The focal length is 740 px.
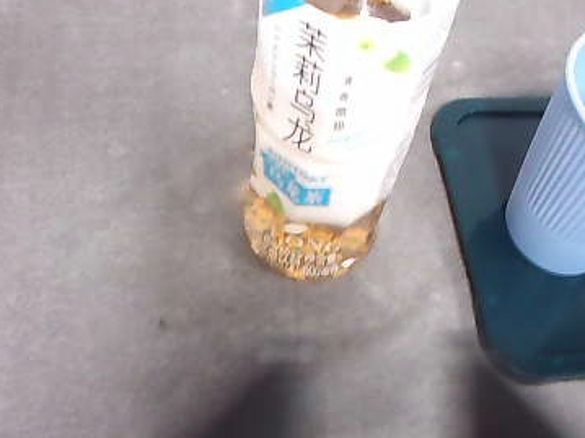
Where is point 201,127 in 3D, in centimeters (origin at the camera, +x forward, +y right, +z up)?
(38.5, -4.6, 4.7)

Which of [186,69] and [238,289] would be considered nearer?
[238,289]

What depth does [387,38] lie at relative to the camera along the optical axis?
0.215 meters

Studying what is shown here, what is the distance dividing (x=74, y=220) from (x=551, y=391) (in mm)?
232

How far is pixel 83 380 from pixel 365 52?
18.6 centimetres

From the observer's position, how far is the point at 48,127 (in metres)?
0.377

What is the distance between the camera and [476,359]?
0.337 meters

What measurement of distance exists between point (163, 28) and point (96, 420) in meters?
0.212

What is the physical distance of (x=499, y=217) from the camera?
14.63 inches

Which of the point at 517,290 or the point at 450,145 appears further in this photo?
the point at 450,145

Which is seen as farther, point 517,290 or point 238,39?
point 238,39

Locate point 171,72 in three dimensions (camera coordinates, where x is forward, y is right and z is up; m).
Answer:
(0.401, -0.064, 0.078)

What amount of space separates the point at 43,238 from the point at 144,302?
55 mm

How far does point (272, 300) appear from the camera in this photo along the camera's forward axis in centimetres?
34.3

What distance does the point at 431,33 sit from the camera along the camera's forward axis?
21.7cm

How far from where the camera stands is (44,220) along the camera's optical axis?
13.86 inches

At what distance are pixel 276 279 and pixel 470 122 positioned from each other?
5.69 inches

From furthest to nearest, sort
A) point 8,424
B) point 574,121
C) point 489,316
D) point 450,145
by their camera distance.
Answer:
1. point 450,145
2. point 489,316
3. point 8,424
4. point 574,121

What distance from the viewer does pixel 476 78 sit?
0.424 metres

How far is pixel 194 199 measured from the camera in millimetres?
365

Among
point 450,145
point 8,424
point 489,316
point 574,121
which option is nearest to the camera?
point 574,121

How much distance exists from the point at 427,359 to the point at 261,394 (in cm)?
7.6

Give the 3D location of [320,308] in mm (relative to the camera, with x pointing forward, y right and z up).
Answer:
(343, 13, -41)
